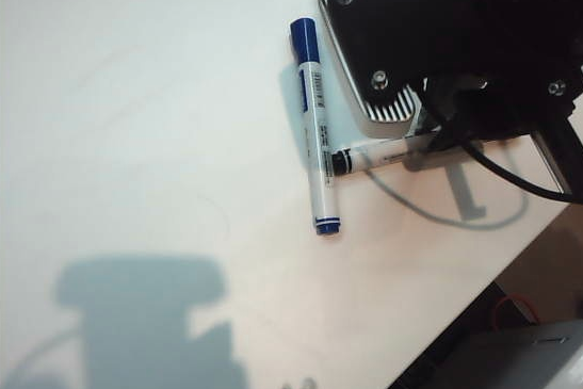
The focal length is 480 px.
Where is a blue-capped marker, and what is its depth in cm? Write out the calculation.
Location: (304, 34)
Edge pixels: (301, 18), (328, 234)
Span in the image = sqrt((328 - 301)**2 + (234 - 18)**2) = 218 px
True span ~ 14.4 cm
Distance from the camera = focal length * true span / span in the image = 480 * 14.4 / 218 = 31.7 cm
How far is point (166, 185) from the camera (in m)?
0.299
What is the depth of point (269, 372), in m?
0.289
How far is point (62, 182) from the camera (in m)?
0.287
